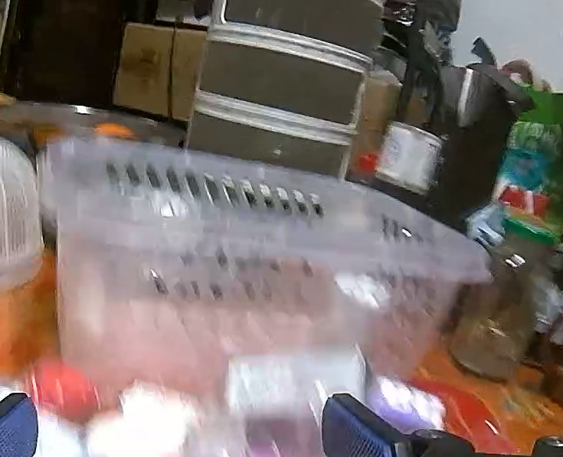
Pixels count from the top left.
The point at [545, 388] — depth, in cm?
~51.0 cm.
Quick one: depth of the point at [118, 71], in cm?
~145.8 cm.
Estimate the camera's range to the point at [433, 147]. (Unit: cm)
~63.6 cm.
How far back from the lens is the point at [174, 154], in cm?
~44.3 cm.
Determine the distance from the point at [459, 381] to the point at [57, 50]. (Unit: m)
~1.221 m.
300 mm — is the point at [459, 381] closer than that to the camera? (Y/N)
N.
